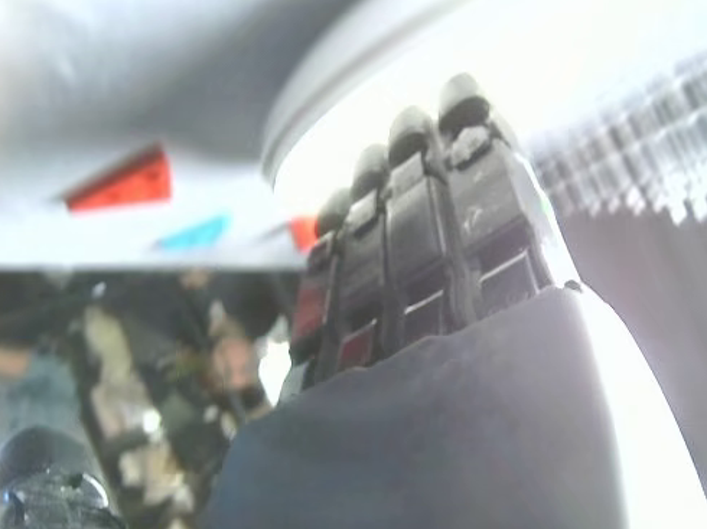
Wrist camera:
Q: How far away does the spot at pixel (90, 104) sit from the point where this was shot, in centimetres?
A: 16.5 centimetres
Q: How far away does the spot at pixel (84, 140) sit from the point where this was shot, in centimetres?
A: 18.4 centimetres
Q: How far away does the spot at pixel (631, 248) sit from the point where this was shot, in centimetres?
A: 87.7 centimetres
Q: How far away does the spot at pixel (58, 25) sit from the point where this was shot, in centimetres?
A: 12.7 centimetres
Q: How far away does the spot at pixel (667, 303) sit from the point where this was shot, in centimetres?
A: 85.4 centimetres
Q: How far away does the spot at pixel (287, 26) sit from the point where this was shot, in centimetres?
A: 16.9 centimetres
